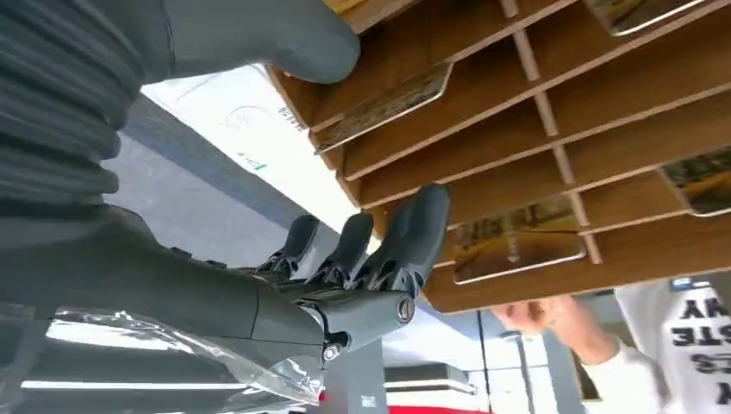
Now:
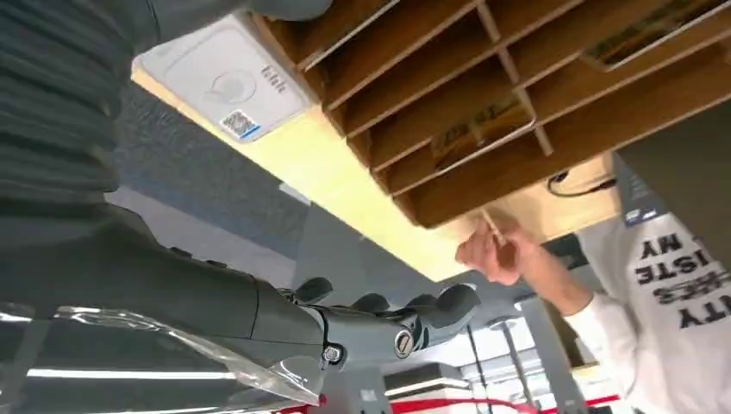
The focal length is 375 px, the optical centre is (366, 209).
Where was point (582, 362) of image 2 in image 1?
[596, 396]
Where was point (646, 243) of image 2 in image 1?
[690, 302]
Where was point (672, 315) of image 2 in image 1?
[708, 386]
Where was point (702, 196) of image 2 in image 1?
out of view
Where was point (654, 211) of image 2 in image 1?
[707, 282]
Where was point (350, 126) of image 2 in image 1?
[365, 198]
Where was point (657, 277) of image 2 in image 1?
[697, 341]
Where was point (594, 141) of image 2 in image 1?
[655, 259]
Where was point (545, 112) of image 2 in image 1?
[599, 220]
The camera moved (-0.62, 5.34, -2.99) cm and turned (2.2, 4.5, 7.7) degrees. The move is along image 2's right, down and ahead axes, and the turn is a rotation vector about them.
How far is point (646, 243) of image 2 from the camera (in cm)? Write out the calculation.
In image 1: (690, 302)
Lens distortion: small
With the camera's turn undone = (690, 302) rotated by (-2.2, -4.5, -7.7) degrees = (654, 271)
Parallax in y = 271 - 243 = 28 px
Pixels from centre = 271 - 209 = 62 px
Depth = (focal length * move down - pixels from centre * move ahead) / parallax = (375 * 5.34 - 62 * (-2.99)) / 28 = (2002.5 - (-185.38)) / 28 = 2187.88 / 28 = 78.1 cm
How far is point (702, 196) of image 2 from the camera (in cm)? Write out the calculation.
In image 1: out of view, so can't triangulate
Depth by eye: about 30.6 cm
